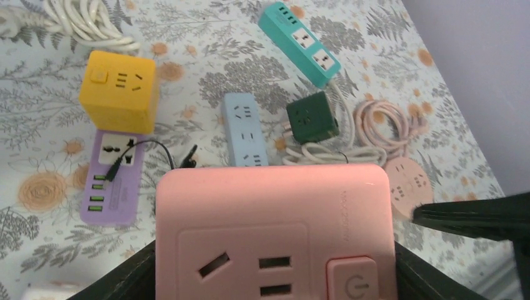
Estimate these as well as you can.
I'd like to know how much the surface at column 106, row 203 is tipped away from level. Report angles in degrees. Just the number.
2

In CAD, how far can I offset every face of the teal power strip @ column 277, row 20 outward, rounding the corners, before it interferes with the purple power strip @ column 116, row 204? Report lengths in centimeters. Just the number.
27.2

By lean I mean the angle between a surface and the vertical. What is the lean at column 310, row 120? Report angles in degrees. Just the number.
44

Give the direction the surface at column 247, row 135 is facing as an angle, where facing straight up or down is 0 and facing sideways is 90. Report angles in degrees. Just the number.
1

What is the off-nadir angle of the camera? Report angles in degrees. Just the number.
29

